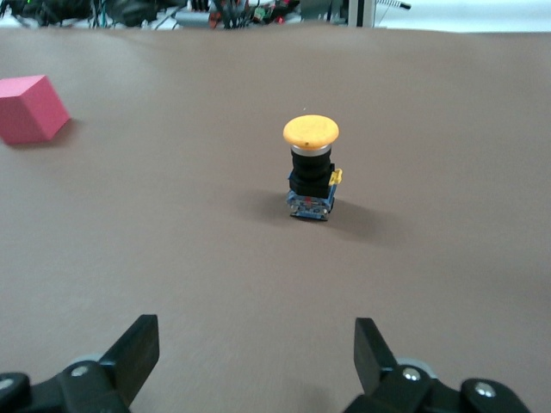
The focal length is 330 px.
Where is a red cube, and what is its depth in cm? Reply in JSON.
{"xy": [33, 114], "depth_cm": 38.3}
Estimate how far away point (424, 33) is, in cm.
54.1
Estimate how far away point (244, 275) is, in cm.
23.7
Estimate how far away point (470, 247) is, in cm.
23.6
